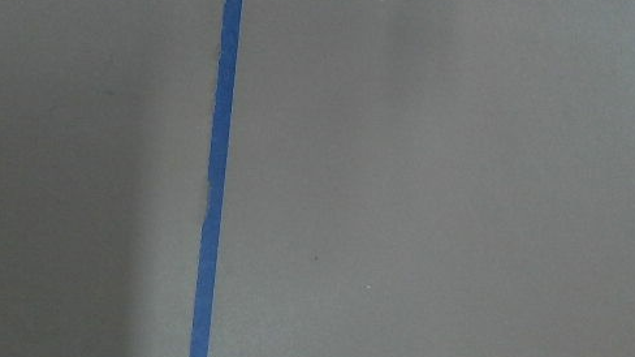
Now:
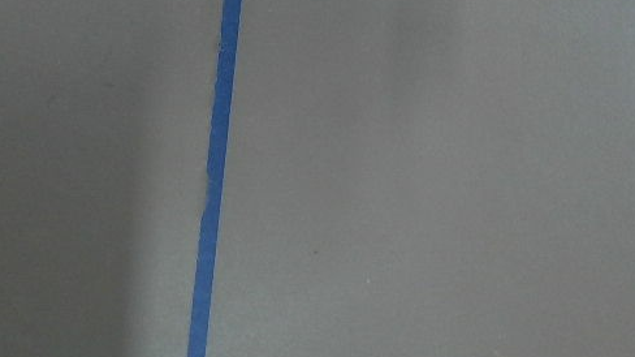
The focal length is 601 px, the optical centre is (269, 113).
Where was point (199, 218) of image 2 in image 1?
[200, 225]
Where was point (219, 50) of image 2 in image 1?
[219, 58]
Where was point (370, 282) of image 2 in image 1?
[370, 288]
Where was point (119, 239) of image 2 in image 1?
[120, 246]
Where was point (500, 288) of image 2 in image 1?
[500, 294]
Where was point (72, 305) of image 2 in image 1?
[74, 313]
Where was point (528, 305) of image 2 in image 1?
[528, 310]
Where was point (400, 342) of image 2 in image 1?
[400, 347]
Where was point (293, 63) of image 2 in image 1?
[293, 71]
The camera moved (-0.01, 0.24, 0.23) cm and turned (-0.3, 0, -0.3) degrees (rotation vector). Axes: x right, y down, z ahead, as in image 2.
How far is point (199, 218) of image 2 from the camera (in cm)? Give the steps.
Match in image 1: (200, 225)
Lens distortion: small
Without the rotation = (200, 225) rotated by (0.3, 0, 0.3) degrees = (199, 221)
Shift in y = 221 - 218 = 3 px, too small to triangulate
Estimated depth ≈ 33.8 cm
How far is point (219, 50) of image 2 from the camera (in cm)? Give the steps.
Match in image 1: (219, 58)
Lens distortion: small
Without the rotation = (219, 58) rotated by (0.3, 0, 0.3) degrees = (219, 55)
Shift in y = 55 - 50 = 5 px, too small to triangulate
Estimated depth ≈ 33.4 cm
